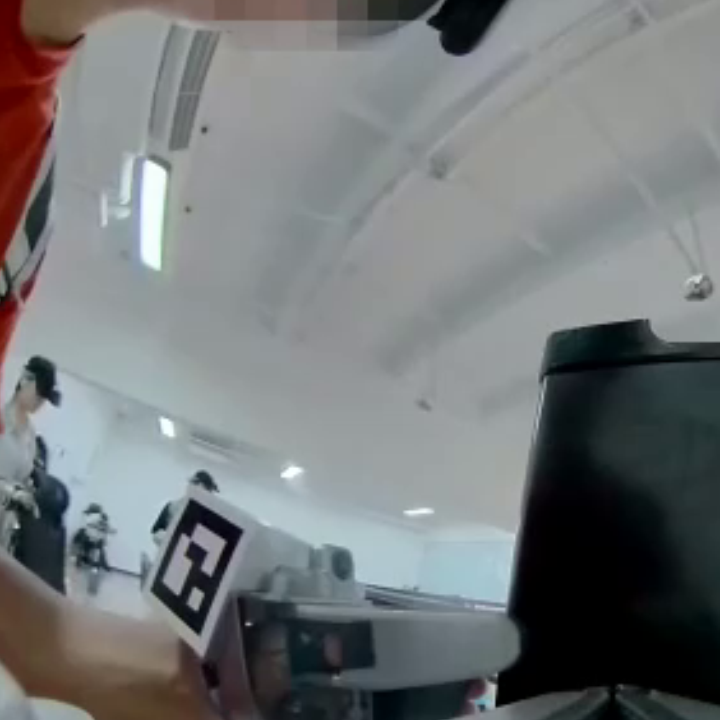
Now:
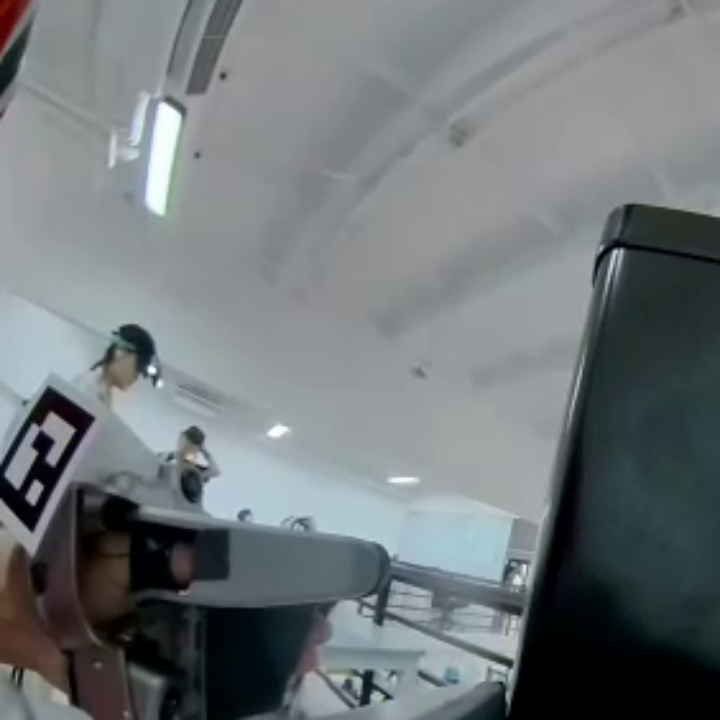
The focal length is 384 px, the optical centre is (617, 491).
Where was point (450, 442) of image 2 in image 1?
[462, 471]
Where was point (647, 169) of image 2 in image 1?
[628, 182]
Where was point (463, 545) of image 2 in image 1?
[484, 572]
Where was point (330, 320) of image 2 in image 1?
[333, 361]
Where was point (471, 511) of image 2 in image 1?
[488, 538]
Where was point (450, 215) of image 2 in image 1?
[440, 248]
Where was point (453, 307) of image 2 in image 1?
[452, 338]
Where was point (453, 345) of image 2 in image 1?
[456, 375]
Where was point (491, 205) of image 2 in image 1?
[479, 234]
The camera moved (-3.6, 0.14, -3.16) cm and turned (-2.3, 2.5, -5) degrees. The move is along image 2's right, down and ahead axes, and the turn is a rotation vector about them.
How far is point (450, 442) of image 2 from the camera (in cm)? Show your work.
Match in image 1: (462, 471)
Lens distortion: too large to triangulate
Estimated depth ~ 613.8 cm
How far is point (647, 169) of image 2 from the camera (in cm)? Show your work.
Match in image 1: (628, 182)
Lens distortion: too large to triangulate
Estimated depth ~ 223.1 cm
